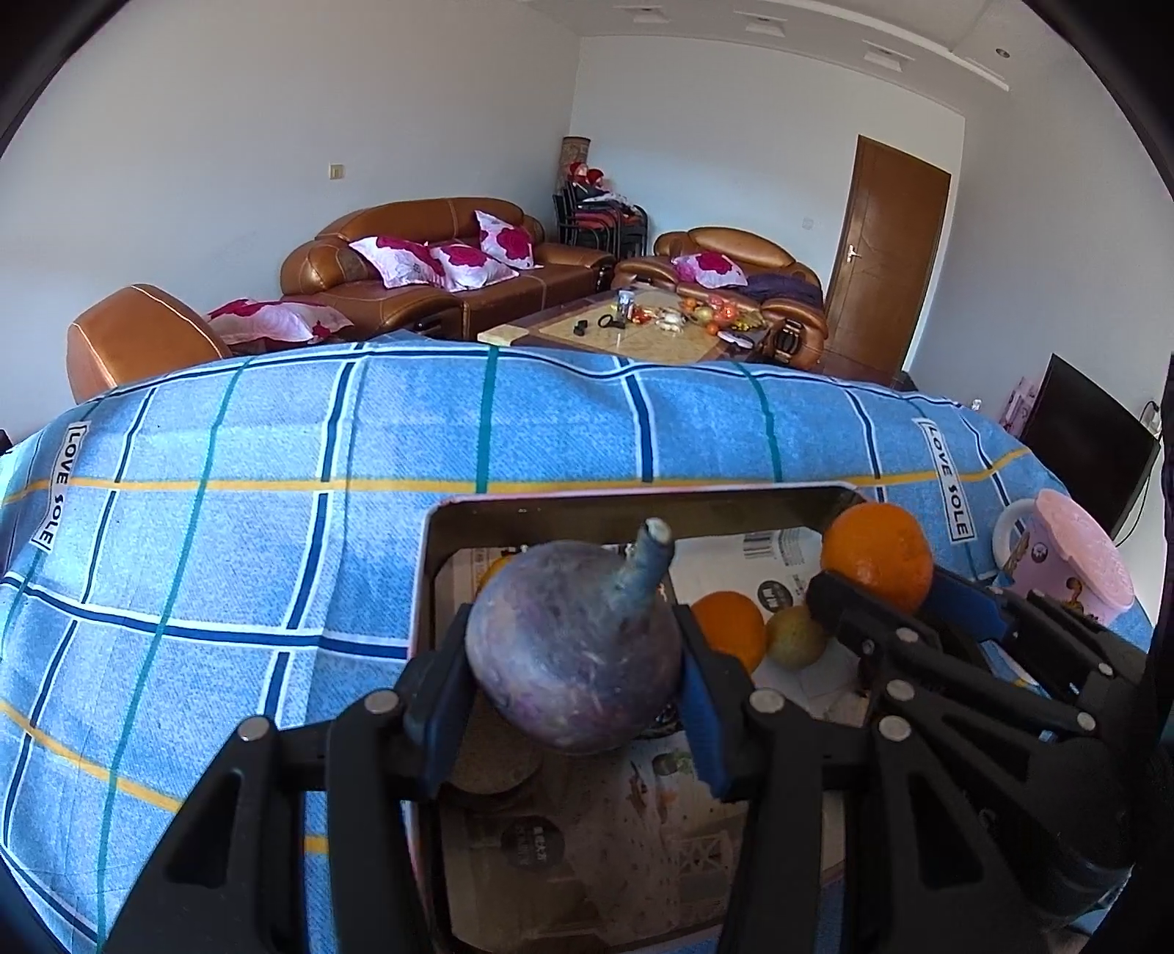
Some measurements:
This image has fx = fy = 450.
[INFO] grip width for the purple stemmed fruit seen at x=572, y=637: 44 millimetres
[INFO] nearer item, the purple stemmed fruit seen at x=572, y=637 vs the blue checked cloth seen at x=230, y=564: the purple stemmed fruit
